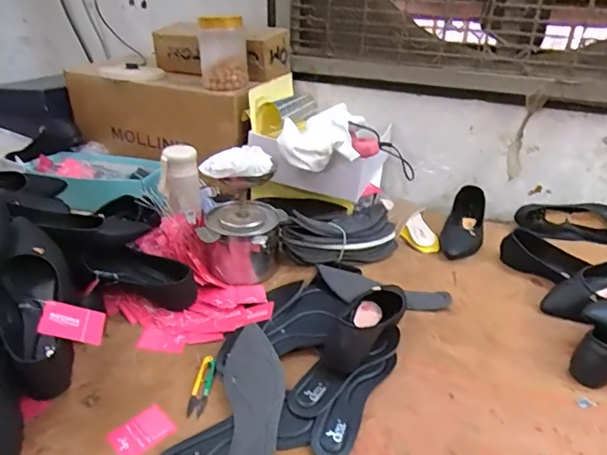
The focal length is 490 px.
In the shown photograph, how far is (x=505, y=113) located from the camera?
3.517 ft

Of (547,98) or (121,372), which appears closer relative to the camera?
(121,372)

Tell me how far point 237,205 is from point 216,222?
5.2cm

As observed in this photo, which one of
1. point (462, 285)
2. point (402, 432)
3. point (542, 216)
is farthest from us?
point (542, 216)

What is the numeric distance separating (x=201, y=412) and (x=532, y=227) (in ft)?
2.800

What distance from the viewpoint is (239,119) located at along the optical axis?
1059mm

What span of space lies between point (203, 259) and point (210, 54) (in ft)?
1.514

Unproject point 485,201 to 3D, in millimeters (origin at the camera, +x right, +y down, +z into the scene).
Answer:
(428, -61, 1146)

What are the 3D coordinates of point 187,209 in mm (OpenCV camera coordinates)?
(-253, -40, 1068)

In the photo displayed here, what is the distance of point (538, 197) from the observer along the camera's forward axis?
3.702 ft

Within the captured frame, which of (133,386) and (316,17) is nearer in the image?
(133,386)

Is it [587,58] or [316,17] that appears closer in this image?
[587,58]

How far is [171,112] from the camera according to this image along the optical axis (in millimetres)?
1256

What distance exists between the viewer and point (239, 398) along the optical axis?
0.660 m

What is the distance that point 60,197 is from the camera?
990 millimetres

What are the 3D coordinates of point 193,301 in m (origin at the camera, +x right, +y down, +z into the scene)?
(-0.191, 0.128, 0.849)

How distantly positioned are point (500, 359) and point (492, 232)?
453 mm

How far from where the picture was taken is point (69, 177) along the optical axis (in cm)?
117.0

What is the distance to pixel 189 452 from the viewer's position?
1.947 feet

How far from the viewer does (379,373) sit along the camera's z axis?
28.06 inches

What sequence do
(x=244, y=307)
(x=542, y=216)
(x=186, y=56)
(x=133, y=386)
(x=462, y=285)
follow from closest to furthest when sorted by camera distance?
(x=133, y=386) < (x=244, y=307) < (x=462, y=285) < (x=542, y=216) < (x=186, y=56)

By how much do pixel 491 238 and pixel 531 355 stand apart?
0.391m

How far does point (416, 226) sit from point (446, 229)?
0.066 metres
